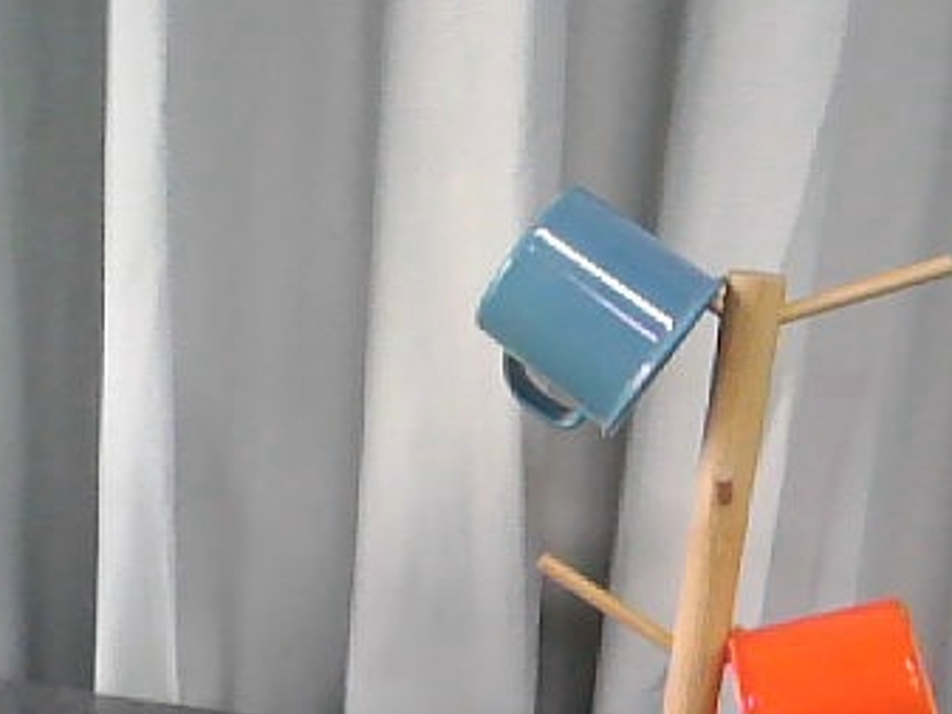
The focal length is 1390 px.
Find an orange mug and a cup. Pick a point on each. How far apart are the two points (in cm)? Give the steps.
Orange mug: at (837, 701), depth ≈ 51.1 cm
Cup: at (586, 309), depth ≈ 47.9 cm
Difference across the image ≈ 16.8 cm
Depth difference = 51.1 - 47.9 = 3.2 cm
Total distance = √(difference across the image² + depth difference²) = √(16.8² + 3.2²) = 17.1 cm
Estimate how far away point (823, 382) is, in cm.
64.3
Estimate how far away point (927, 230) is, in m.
0.633
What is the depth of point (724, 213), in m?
0.636
